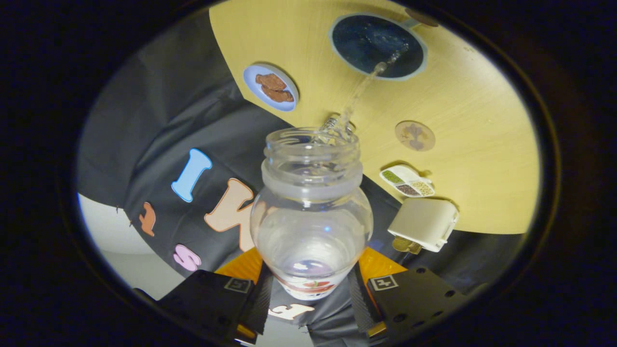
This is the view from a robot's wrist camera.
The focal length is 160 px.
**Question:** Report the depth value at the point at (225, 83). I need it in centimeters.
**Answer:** 63.8 cm

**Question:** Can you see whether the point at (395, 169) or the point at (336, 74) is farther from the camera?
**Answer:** The point at (395, 169)

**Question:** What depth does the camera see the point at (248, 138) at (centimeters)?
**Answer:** 66.6 cm

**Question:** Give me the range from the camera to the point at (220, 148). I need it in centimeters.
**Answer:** 65.5 cm

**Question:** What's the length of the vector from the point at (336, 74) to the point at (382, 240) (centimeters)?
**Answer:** 81.4 cm

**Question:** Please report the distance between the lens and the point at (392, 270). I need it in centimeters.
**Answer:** 7.8 cm

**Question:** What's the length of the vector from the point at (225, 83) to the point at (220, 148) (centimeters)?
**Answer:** 46.6 cm

